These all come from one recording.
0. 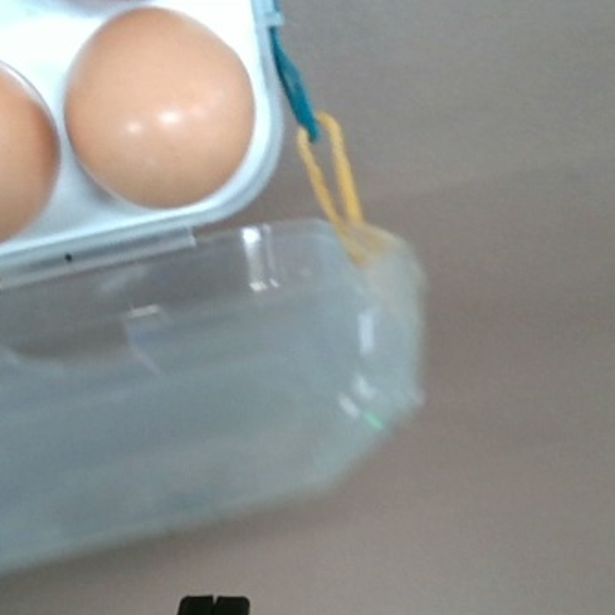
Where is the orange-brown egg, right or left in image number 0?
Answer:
left
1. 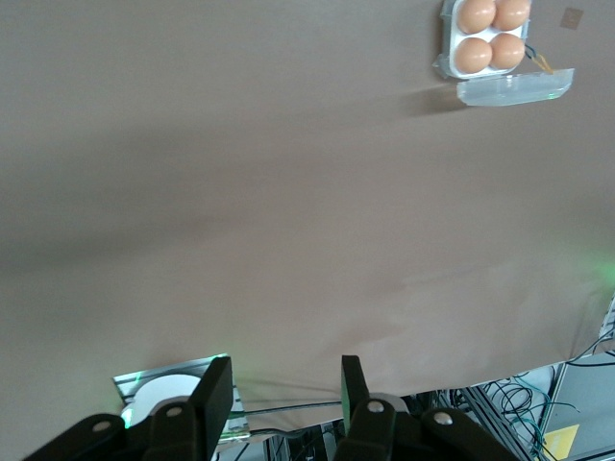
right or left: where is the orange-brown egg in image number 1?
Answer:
right
